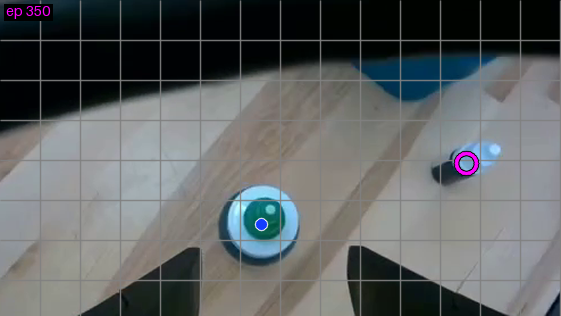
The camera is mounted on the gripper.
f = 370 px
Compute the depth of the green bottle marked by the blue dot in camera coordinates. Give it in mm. 136
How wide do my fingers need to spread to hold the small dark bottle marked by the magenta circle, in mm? 18
